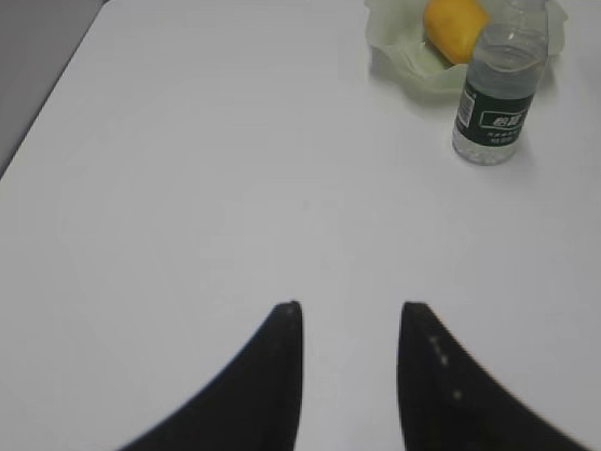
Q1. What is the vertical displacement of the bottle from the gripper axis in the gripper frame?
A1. Go 3.7 cm up.

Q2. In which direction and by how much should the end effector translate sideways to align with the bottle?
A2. Something like 12.6 cm to the right.

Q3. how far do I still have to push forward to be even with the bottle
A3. 31.5 cm or so.

